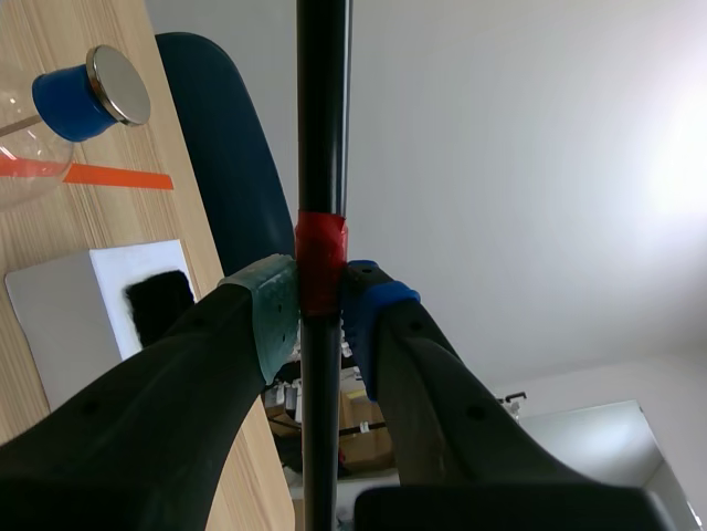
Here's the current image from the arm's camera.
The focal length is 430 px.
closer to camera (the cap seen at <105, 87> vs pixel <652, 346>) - the cap seen at <105, 87>
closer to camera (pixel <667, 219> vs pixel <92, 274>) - pixel <92, 274>
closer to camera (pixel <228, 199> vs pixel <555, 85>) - pixel <228, 199>
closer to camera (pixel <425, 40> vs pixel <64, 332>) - pixel <64, 332>
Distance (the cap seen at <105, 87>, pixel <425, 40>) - 119.3 cm
